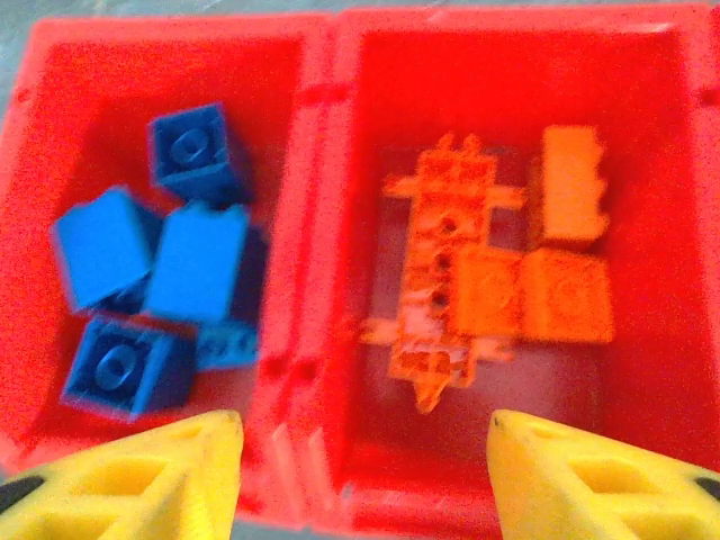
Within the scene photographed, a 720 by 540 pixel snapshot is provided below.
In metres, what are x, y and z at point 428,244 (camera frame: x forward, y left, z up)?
(0.187, -0.027, 0.009)

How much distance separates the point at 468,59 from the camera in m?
0.155

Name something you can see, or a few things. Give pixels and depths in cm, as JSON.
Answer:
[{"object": "red tray", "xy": [315, 146], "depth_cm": 14.2}]

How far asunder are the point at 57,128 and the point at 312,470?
0.529 ft

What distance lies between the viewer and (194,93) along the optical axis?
187 mm

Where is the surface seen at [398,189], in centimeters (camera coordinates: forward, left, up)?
(19.5, -1.5, 3.4)

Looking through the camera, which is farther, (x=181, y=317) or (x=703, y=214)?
(x=181, y=317)

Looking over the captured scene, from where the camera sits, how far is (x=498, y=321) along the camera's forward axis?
0.165 meters

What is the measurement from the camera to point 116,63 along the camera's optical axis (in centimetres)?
17.4

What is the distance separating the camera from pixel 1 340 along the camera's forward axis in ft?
0.509

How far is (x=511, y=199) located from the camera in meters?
0.187

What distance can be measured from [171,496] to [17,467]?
0.151 meters

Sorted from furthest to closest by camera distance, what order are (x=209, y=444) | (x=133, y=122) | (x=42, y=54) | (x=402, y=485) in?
(x=133, y=122)
(x=42, y=54)
(x=402, y=485)
(x=209, y=444)

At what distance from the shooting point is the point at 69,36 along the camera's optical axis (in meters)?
0.168

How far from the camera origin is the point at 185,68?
6.84 inches

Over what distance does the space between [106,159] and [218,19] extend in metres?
0.081

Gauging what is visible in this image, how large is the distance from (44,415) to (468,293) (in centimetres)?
17.2

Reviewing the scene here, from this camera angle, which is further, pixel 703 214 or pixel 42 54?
pixel 42 54
